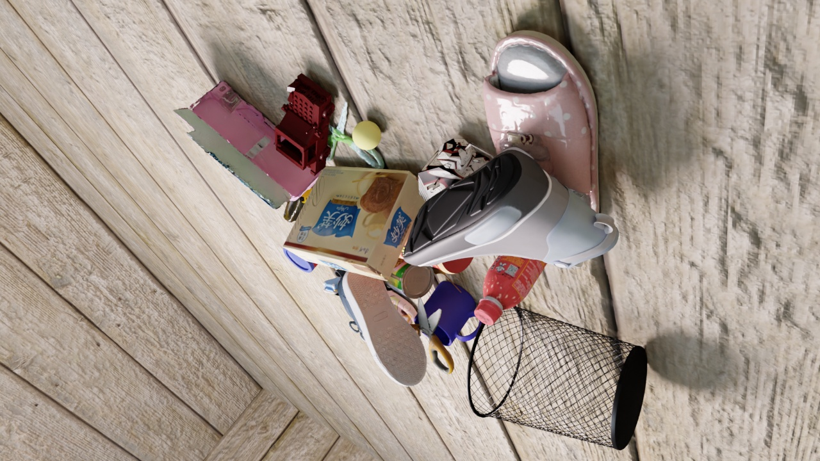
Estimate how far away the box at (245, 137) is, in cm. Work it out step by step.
Edge pixels: (196, 100), (303, 192)
Actual size parallel to the image plane ~ 22.9 cm
Size in the image = sqrt((303 - 196)**2 + (192 - 100)**2) = 141 px
Focal length ~ 590 px
Distance = focal length * actual size / size in the image = 590 * 22.9 / 141 = 95.8 cm
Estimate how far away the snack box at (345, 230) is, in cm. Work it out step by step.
Edge pixels: (380, 169), (337, 269)
Actual size parallel to the image plane ~ 16.5 cm
Size in the image = sqrt((380 - 337)**2 + (269 - 169)**2) = 109 px
Distance = focal length * actual size / size in the image = 590 * 16.5 / 109 = 89.3 cm
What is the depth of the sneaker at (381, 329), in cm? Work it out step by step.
Edge pixels: (347, 272), (413, 385)
Actual size parallel to the image plane ~ 22.7 cm
Size in the image = sqrt((413 - 347)**2 + (385 - 272)**2) = 131 px
Distance = focal length * actual size / size in the image = 590 * 22.7 / 131 = 102.2 cm
